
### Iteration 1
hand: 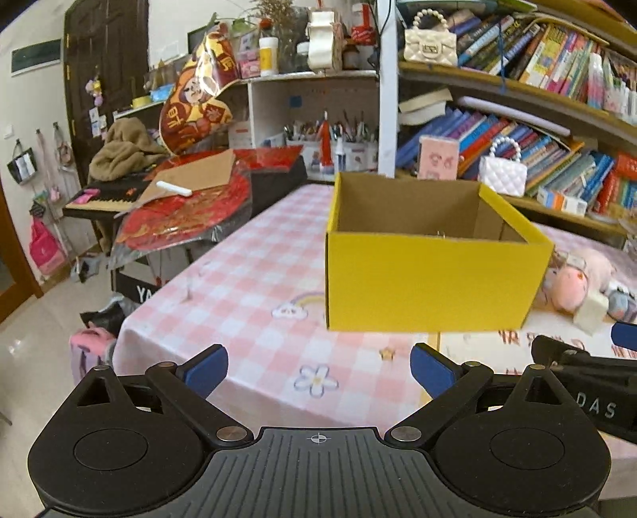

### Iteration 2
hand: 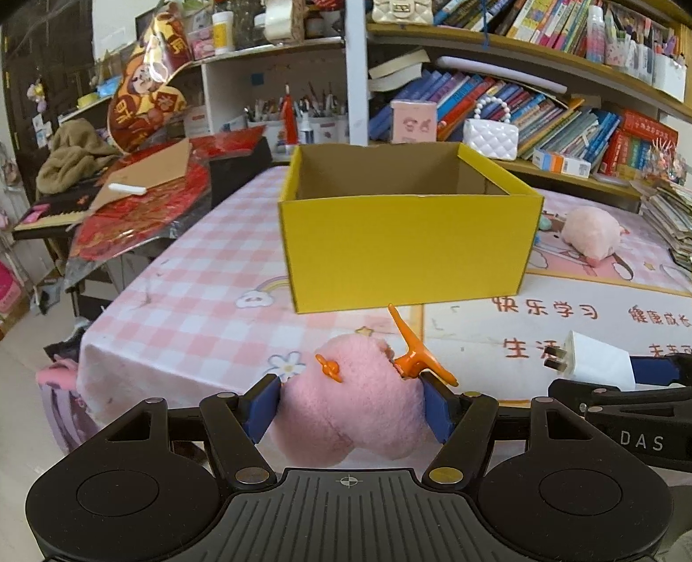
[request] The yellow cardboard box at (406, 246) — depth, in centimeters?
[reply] about 28.1 centimetres
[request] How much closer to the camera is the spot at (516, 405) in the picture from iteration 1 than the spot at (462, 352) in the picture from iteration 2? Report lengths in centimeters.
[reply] 20.9 centimetres
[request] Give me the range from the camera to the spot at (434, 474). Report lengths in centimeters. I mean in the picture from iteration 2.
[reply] about 5.8 centimetres
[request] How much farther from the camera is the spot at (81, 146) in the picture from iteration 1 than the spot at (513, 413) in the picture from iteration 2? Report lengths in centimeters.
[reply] 143.0 centimetres
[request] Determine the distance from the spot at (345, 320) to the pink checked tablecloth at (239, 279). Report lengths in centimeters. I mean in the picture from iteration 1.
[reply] about 17.4 centimetres
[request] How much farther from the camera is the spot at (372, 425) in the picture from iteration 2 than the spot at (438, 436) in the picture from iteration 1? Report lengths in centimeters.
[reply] 5.2 centimetres
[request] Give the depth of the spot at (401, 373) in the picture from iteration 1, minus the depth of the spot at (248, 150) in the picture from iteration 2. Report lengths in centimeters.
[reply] -40.6 centimetres
